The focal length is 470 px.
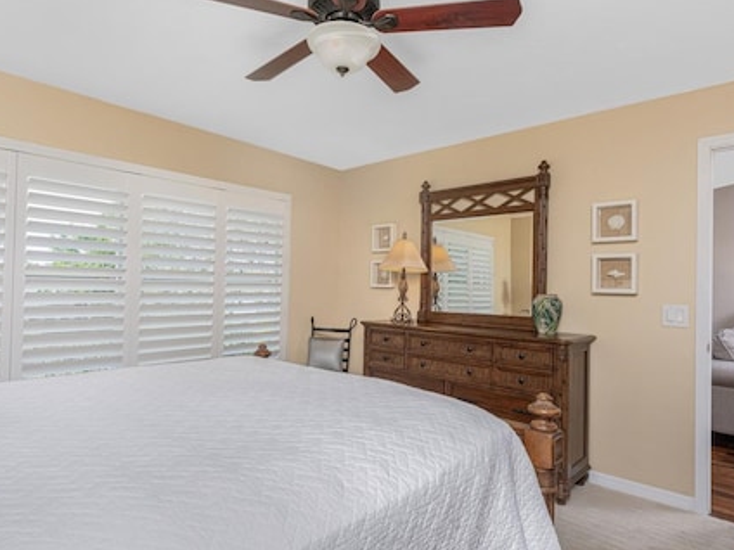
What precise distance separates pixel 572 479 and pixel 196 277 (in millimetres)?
2973

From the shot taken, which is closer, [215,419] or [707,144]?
[215,419]

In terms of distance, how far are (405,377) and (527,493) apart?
2.14 meters

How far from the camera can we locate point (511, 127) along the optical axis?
3.48 m

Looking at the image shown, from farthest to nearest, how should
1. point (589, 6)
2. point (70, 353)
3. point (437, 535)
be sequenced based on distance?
point (70, 353) > point (589, 6) > point (437, 535)

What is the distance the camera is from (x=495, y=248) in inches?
141

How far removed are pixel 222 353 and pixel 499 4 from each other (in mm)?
3129

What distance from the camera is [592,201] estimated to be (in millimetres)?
3156

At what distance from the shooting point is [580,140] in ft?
10.6

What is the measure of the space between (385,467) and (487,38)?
6.74 feet

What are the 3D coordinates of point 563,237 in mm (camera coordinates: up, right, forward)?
(257, 1372, 3275)

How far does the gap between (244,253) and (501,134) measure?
89.0 inches

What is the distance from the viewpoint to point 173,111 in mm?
3292

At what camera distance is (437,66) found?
2.56m

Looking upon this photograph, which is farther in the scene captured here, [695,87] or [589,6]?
[695,87]

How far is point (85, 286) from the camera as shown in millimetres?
3022

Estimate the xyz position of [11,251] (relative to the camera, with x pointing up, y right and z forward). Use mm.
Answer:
(135, -2099, 2744)

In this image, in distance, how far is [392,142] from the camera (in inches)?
153

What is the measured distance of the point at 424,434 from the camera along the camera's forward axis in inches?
50.0

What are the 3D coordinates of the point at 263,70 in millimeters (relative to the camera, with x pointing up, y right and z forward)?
(912, -460, 2094)

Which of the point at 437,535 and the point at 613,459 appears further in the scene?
the point at 613,459

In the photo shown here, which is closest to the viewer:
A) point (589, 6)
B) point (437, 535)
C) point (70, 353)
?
point (437, 535)

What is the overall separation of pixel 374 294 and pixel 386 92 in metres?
2.00
